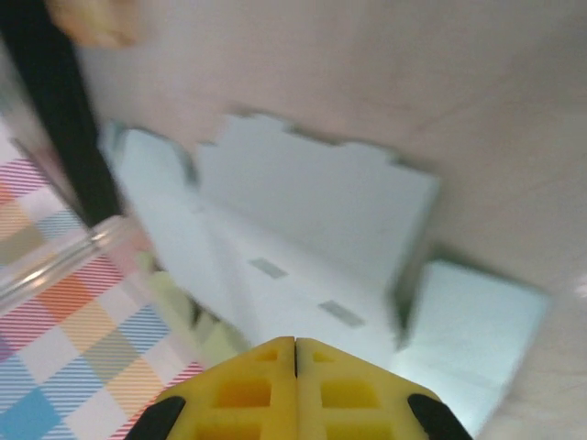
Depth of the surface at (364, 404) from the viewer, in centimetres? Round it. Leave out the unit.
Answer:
7
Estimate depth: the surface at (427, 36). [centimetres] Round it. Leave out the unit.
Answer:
9
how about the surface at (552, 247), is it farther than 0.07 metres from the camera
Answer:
Yes
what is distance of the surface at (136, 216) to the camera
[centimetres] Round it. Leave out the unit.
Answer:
41
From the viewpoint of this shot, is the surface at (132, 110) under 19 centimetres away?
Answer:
No
